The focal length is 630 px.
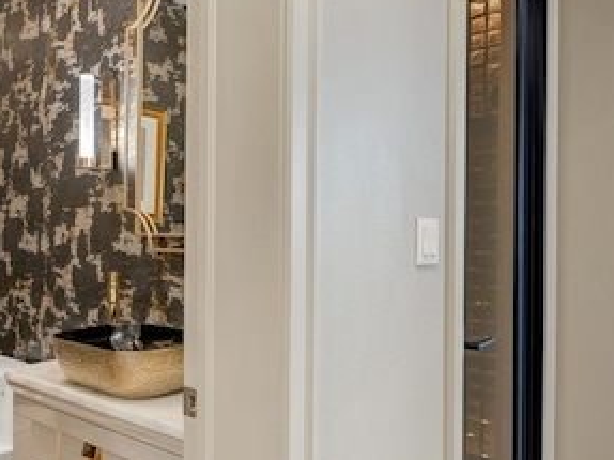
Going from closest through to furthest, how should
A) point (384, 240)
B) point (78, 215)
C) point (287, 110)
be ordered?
point (287, 110) < point (384, 240) < point (78, 215)

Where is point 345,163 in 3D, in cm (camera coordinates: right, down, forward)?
(7, -12, 117)

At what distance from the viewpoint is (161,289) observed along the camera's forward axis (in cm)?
225

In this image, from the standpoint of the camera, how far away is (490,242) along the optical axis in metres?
2.17

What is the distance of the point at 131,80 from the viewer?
2293 mm

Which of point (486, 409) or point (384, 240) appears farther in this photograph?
point (486, 409)

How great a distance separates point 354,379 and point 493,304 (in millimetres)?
1099

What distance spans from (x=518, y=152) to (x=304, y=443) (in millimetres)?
1597

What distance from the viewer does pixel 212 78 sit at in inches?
43.4

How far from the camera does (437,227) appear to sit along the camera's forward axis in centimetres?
152

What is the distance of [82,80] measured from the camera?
2413 mm

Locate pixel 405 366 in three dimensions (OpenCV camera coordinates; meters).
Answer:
(0.22, 0.30, 1.40)

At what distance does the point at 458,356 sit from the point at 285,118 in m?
0.87

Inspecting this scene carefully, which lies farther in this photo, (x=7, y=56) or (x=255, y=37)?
(x=7, y=56)

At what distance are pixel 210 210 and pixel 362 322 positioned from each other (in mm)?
375

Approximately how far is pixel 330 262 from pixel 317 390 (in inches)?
8.8

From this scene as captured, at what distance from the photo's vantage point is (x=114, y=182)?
241cm

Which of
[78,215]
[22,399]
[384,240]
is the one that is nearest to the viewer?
[384,240]

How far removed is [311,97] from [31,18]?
223 centimetres

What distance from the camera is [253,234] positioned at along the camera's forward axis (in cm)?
105

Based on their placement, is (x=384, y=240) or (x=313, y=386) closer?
(x=313, y=386)

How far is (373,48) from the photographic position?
4.12ft

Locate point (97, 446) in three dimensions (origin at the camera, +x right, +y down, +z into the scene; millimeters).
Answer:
(-544, 560, 1631)
